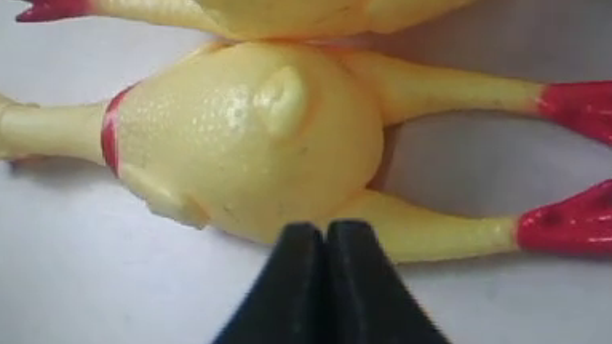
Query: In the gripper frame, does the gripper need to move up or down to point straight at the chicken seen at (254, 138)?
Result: down
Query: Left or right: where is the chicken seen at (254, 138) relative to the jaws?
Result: left
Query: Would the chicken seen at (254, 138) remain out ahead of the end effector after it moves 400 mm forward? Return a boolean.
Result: false
